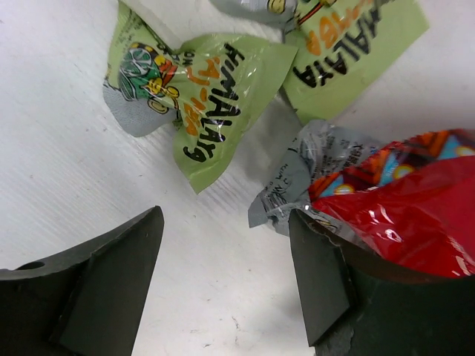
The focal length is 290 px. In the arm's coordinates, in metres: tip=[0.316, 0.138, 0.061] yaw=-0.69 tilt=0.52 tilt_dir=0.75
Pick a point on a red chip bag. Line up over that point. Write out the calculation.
Red chip bag: pixel (404, 203)
Where the gripper would land: (222, 181)
Offset right in the picture ≈ 0.075 m
Offset up in the picture ≈ 0.018 m (measured in the arm's xy plane; from this camera angle, the point appears below the landing spot)
Picture right, in the arm's axes = (cos(yaw), sin(yaw)) = (cos(-0.69), sin(-0.69)) = (0.771, -0.637)
Picture up, in the arm's axes = (-sin(yaw), cos(yaw)) = (0.637, 0.771)
Move = offset right × picture right + offset up × picture up = 0.075 × (0.771, -0.637) + 0.018 × (0.637, 0.771) = (0.069, -0.034) m
New position = tip + move = (0.316, 0.138) + (0.069, -0.034) = (0.385, 0.104) m
Distance to move = √(0.069² + (-0.034)²) = 0.077 m
Lined up already (within 0.02 m)? 0.077 ≥ 0.02, so no
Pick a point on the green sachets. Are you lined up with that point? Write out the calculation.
Green sachets: pixel (199, 96)
Where the gripper would land: (222, 181)
Offset right in the picture ≈ -0.012 m
Offset up in the picture ≈ 0.056 m
Picture right, in the arm's axes = (cos(yaw), sin(yaw)) = (cos(-0.69), sin(-0.69)) = (0.771, -0.637)
Picture up, in the arm's axes = (-sin(yaw), cos(yaw)) = (0.637, 0.771)
Move = offset right × picture right + offset up × picture up = -0.012 × (0.771, -0.637) + 0.056 × (0.637, 0.771) = (0.026, 0.051) m
New position = tip + move = (0.316, 0.138) + (0.026, 0.051) = (0.342, 0.189) m
Distance to move = √(0.026² + 0.051²) = 0.057 m
Lined up (within 0.02 m)? 0.057 ≥ 0.02, so no
